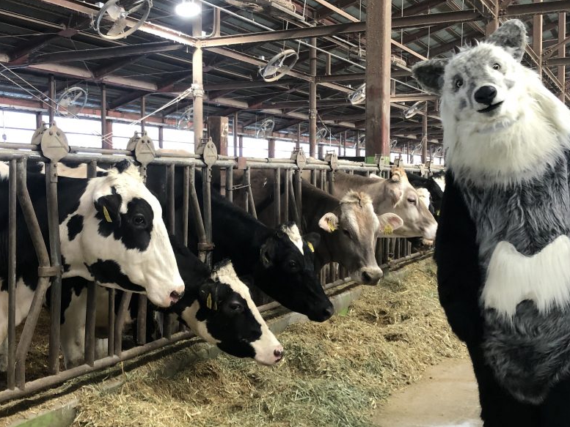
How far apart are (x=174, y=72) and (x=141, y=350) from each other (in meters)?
13.1

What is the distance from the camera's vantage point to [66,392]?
2.89 m

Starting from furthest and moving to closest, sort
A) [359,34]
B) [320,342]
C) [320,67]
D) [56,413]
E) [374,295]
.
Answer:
[320,67] → [359,34] → [374,295] → [320,342] → [56,413]

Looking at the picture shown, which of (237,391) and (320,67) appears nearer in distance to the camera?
(237,391)

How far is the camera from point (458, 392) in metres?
3.79

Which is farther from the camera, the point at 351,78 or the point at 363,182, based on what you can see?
the point at 351,78

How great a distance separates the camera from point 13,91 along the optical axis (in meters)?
16.0

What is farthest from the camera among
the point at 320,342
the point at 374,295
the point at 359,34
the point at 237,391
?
the point at 359,34

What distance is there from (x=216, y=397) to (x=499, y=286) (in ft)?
5.57

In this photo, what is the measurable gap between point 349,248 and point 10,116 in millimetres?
15317

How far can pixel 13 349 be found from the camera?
2726 mm

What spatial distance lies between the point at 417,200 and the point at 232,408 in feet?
12.4

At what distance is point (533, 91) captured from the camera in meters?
2.29

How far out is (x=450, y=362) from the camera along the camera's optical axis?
14.5ft

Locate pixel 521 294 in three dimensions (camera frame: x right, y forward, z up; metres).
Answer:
(0.88, 2.19, -0.30)

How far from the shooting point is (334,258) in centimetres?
519

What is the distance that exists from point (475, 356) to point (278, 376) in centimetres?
132

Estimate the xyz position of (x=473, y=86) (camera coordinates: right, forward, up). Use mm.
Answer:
(731, 2245, 497)

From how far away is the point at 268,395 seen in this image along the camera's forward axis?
10.5ft

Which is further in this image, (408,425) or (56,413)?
(408,425)

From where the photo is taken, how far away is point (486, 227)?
2.39m

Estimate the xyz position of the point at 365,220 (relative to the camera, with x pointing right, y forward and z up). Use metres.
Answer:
(0.71, 5.12, -0.06)

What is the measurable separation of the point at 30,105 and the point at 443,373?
610 inches
